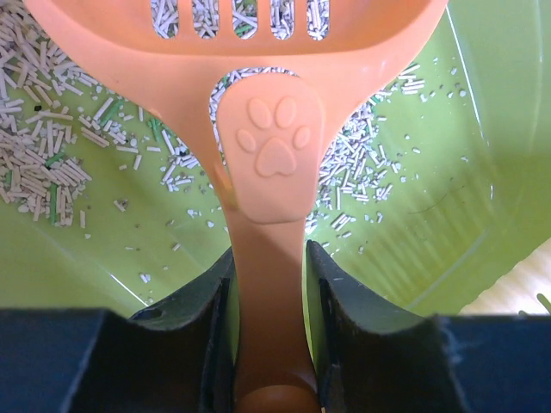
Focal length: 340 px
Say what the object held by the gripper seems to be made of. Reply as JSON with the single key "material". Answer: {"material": "plastic"}
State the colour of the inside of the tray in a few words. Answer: Light yellow-green
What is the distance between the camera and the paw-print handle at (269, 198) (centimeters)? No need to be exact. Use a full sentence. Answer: Looking through the camera, the paw-print handle at (269, 198) is about 9 cm away.
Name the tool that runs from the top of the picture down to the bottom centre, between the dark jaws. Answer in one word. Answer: Scoop
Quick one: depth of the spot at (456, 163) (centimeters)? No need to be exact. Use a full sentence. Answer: The distance between the lens and the spot at (456, 163) is 23 cm.
